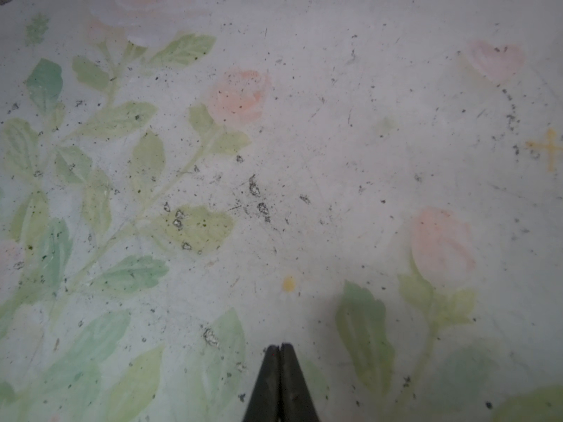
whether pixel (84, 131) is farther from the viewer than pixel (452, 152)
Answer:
Yes
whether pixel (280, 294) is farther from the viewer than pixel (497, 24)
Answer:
No
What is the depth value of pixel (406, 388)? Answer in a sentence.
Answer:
It's 11.5 centimetres away.
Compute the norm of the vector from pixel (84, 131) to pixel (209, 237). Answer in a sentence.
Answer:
They're about 12.8 centimetres apart.
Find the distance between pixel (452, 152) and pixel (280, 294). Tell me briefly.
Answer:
Looks like 13.4 centimetres.
